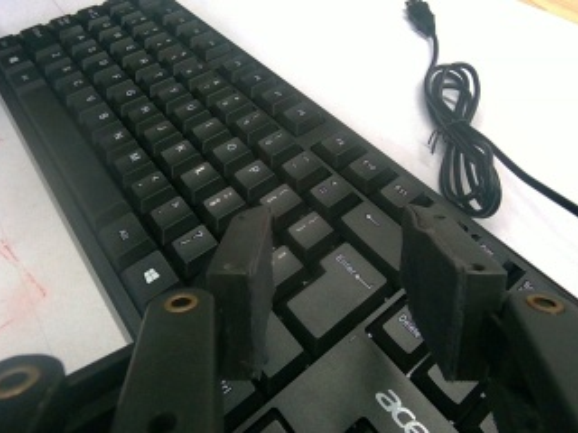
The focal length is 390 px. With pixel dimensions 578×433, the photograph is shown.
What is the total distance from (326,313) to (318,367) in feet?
0.06

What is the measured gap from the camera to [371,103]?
0.763ft

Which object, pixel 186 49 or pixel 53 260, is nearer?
pixel 53 260

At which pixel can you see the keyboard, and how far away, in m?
(192, 136), 0.190 m

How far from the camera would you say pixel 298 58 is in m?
0.26

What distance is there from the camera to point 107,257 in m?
0.15

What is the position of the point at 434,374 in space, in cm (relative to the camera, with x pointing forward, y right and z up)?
(11.8, 4.5, -4.8)

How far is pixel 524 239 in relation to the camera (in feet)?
0.56

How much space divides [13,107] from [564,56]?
1.142 ft

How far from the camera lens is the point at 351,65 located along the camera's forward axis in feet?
0.84

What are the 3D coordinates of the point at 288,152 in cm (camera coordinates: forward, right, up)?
(17.8, 0.0, 2.9)

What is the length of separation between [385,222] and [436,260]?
0.07m

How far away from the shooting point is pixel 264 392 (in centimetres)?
12.1

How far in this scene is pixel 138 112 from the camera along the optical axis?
200 millimetres

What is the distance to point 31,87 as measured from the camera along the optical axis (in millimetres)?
221

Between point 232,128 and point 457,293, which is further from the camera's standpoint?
point 232,128

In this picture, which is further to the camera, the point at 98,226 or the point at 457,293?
the point at 98,226

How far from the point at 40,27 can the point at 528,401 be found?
0.32 m
